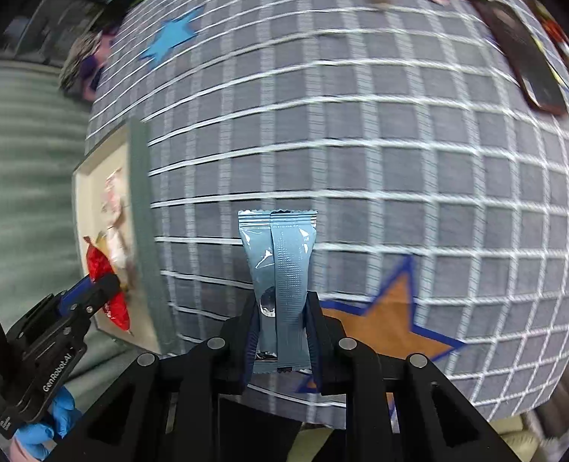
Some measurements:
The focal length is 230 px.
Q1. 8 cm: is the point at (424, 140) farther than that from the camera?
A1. yes

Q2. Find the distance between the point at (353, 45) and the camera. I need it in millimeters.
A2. Looks like 159 mm.

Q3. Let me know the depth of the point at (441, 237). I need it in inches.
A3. Its depth is about 6.2 in.

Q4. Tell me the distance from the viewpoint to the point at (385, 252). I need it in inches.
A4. Depth: 6.9 in.

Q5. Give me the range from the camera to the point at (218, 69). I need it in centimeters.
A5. Looks like 21.0 cm.

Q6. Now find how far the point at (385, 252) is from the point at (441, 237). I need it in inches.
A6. They're about 2.0 in apart.

